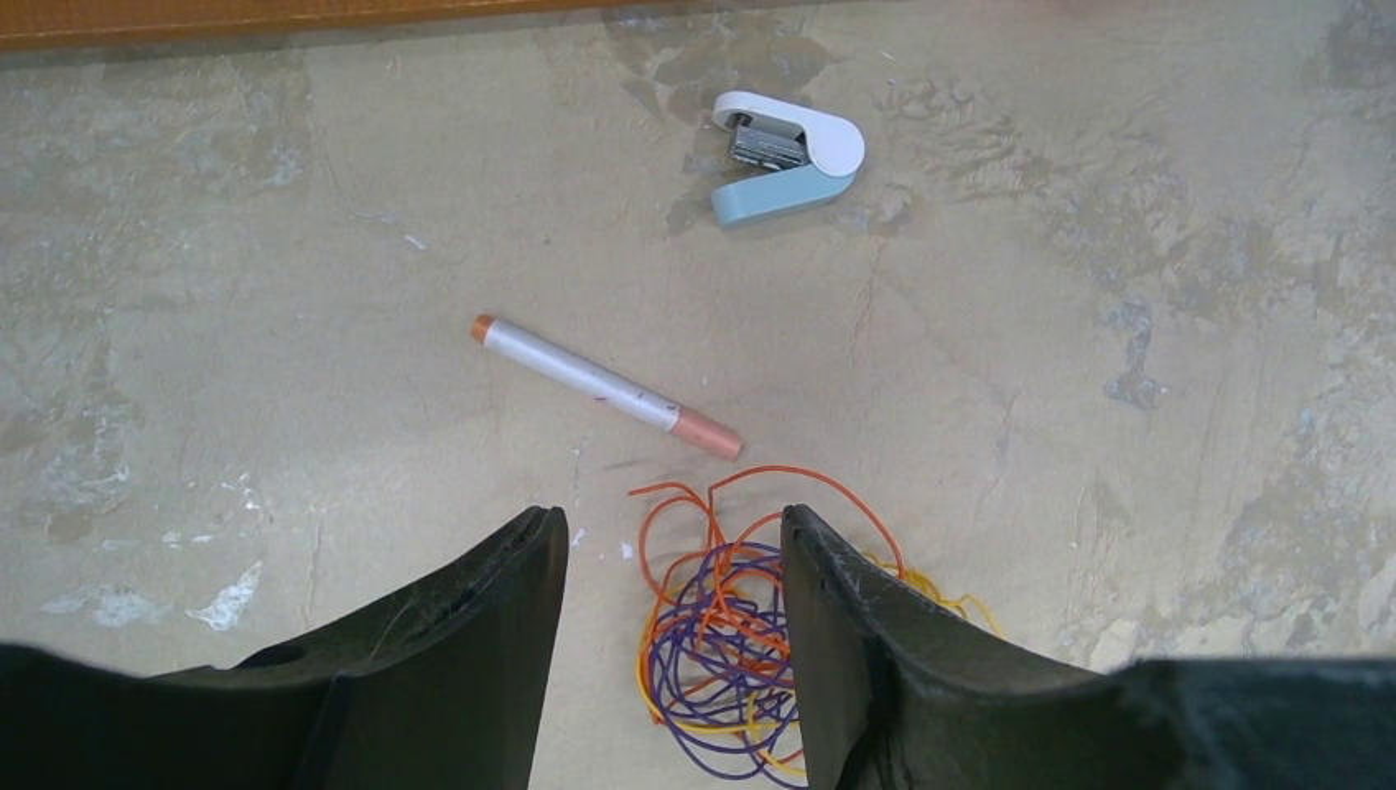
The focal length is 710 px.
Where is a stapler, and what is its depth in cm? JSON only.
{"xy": [792, 140], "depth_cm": 30.4}
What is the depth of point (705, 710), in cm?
31.1
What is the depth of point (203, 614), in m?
0.272
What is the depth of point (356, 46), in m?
0.288
